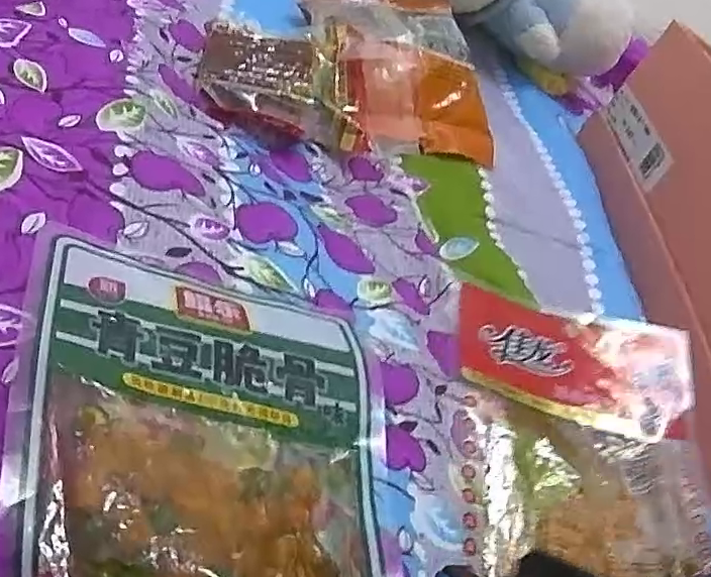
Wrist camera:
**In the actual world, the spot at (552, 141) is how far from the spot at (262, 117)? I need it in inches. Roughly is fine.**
9

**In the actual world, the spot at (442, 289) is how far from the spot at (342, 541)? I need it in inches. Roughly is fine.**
5

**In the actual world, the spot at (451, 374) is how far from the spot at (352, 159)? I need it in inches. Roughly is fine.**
5

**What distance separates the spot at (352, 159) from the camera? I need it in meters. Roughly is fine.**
0.35

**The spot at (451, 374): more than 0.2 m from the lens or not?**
yes

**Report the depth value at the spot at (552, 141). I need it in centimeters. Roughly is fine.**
47

